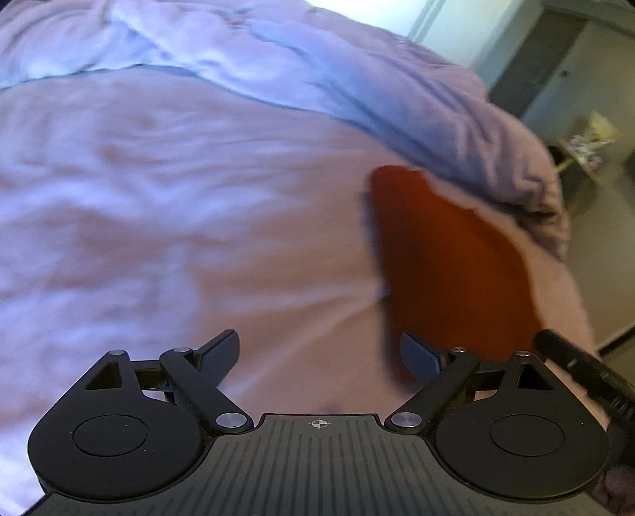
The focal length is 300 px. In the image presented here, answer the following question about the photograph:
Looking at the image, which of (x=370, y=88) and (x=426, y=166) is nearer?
(x=370, y=88)

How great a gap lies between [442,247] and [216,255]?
217mm

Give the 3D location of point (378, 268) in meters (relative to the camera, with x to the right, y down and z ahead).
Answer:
(0.064, 0.005, 0.306)

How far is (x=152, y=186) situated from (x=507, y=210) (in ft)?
2.054

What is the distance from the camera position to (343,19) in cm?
75.3

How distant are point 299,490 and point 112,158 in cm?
35.3

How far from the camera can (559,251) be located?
0.504 metres

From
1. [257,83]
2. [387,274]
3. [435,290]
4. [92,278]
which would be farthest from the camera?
[257,83]

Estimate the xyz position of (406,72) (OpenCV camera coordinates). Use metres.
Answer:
(0.172, -0.368, 0.468)

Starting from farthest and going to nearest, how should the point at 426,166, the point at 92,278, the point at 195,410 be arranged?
1. the point at 426,166
2. the point at 92,278
3. the point at 195,410

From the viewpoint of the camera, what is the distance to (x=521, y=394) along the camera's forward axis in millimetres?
61

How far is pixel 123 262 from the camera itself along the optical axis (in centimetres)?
20.9

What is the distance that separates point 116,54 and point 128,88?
0.491 feet

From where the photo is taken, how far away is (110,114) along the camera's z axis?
0.983 feet

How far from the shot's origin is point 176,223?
0.832 feet

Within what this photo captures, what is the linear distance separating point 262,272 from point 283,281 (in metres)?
0.020

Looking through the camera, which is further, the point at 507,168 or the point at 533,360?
the point at 507,168

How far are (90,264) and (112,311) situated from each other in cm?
5.1

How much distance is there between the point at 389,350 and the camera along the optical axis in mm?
250

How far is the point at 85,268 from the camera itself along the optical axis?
0.190 m

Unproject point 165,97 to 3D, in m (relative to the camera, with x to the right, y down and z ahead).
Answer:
(-0.241, -0.264, 0.372)

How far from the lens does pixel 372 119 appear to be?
0.485 meters
